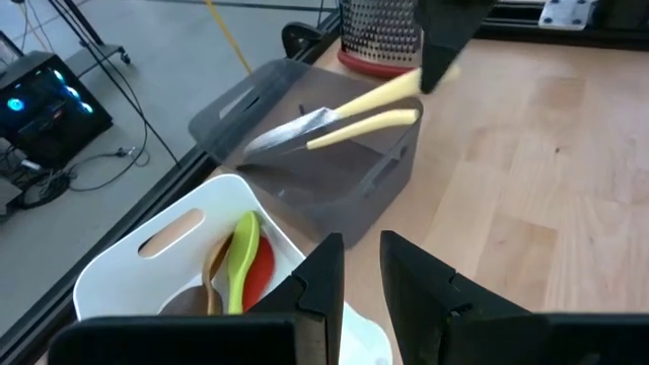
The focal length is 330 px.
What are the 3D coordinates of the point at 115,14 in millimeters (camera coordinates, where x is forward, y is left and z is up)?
(3520, 2298, 1856)

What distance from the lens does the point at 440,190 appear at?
314 millimetres

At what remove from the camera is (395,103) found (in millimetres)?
297

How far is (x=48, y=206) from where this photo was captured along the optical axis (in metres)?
1.787

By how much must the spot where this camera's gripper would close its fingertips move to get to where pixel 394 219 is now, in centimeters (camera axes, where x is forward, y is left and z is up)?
(19.4, -5.2, -1.2)

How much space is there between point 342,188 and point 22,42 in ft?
11.051

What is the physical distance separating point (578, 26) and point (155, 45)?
10.610 ft

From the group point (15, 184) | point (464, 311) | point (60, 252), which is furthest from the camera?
point (15, 184)

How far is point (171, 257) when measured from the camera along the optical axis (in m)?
0.271

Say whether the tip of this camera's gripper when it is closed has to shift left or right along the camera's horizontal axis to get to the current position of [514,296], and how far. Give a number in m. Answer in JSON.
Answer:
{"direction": "right", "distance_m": 0.129}

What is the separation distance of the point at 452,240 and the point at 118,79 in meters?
3.047

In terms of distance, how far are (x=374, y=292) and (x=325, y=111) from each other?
0.567 feet

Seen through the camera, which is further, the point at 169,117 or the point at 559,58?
the point at 169,117

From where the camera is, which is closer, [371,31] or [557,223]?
[557,223]

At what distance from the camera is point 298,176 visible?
35.7 centimetres

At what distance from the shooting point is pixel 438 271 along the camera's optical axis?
0.074m

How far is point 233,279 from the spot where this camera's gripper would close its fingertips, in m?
0.170

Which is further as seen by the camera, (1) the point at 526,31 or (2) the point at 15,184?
(2) the point at 15,184

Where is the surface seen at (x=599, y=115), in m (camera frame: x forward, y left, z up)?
(0.331, -0.278, 0.072)

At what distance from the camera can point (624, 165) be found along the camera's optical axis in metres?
0.291

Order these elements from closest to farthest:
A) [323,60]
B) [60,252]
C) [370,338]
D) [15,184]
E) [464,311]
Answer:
1. [464,311]
2. [370,338]
3. [323,60]
4. [60,252]
5. [15,184]

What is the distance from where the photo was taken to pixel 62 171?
1.934m

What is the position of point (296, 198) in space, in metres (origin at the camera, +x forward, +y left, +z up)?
(0.339, 0.032, -0.013)

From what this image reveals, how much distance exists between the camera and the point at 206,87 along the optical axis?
2234 mm

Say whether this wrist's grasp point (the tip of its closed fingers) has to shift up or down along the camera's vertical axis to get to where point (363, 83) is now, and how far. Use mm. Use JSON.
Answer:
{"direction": "up", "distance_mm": 115}

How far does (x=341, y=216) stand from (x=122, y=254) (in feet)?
0.545

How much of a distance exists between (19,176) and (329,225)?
8.047 feet
